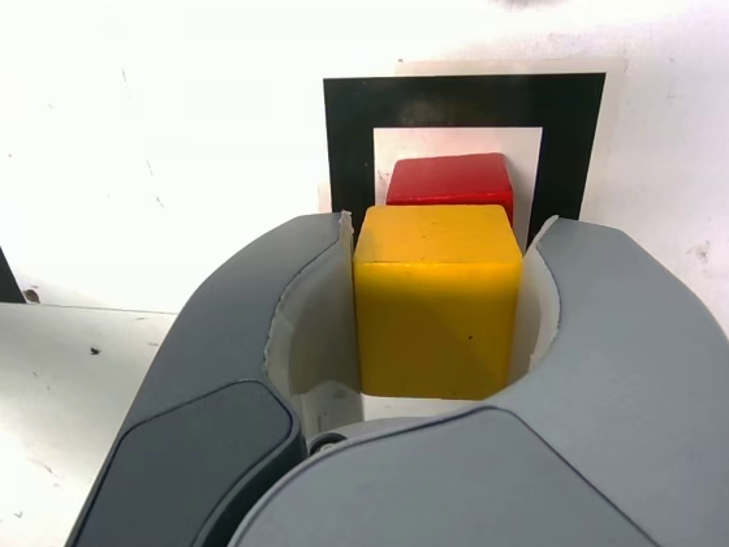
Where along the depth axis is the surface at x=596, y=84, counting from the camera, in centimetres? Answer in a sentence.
From where the picture was taken, the surface at x=596, y=84 is about 17.4 centimetres away.
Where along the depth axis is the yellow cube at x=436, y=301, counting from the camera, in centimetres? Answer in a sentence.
From where the picture was taken, the yellow cube at x=436, y=301 is about 11.6 centimetres away.
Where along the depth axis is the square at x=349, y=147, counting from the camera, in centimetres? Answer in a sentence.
From where the picture was taken, the square at x=349, y=147 is about 19.6 centimetres away.
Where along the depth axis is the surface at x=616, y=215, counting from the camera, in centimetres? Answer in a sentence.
From where the picture was taken, the surface at x=616, y=215 is about 19.6 centimetres away.
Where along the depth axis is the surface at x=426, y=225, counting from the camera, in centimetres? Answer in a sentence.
From where the picture was taken, the surface at x=426, y=225 is about 13.1 centimetres away.
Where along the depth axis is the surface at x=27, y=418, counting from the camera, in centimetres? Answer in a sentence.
From where the picture was taken, the surface at x=27, y=418 is about 31.2 centimetres away.
